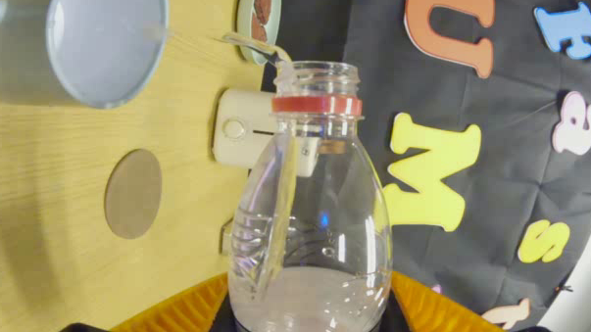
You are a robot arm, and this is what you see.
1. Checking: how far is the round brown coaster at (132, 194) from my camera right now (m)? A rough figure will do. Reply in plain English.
Relative to the camera, the round brown coaster at (132, 194) sits at a depth of 0.34 metres.
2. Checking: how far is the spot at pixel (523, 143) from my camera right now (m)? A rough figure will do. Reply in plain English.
Relative to the camera, the spot at pixel (523, 143) sits at a depth of 0.83 metres.
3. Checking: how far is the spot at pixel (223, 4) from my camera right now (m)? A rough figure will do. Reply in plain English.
Relative to the camera, the spot at pixel (223, 4) sits at a depth of 0.46 metres.
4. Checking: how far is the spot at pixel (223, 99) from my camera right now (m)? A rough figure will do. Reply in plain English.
Relative to the camera, the spot at pixel (223, 99) sits at a depth of 0.50 metres.
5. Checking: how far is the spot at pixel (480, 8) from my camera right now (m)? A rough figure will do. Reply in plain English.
Relative to the camera, the spot at pixel (480, 8) sits at a depth of 0.73 metres.
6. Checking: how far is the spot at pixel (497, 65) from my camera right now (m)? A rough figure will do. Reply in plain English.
Relative to the camera, the spot at pixel (497, 65) sits at a depth of 0.77 metres.
